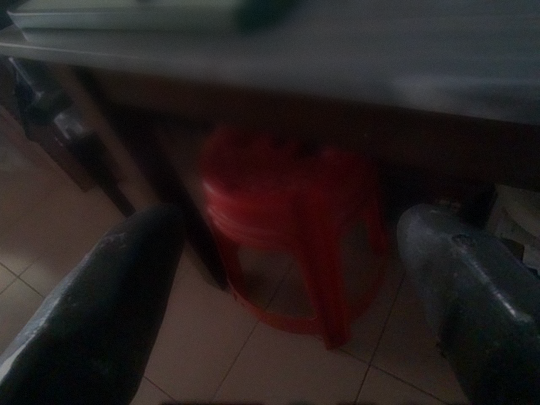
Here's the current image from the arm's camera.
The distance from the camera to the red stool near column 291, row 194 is 0.480 metres.
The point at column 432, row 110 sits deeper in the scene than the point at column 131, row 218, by 0.107 metres.
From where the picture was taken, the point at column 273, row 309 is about 0.862 metres away.
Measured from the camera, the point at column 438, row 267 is 0.076 metres away.
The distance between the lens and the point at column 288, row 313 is 0.848 metres.
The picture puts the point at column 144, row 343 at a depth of 0.075 metres.
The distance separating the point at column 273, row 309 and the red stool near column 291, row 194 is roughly 0.478 metres.
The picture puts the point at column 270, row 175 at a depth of 0.516 metres.
